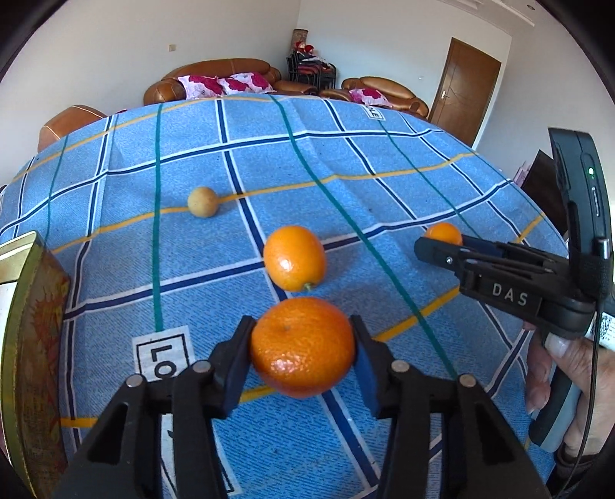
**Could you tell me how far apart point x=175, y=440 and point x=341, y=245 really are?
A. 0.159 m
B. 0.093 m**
A

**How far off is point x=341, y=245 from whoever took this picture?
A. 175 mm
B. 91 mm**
A

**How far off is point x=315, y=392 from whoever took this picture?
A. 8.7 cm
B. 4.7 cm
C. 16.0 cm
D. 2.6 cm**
A

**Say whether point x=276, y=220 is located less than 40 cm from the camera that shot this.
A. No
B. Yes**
B

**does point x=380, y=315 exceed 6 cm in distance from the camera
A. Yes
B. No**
A

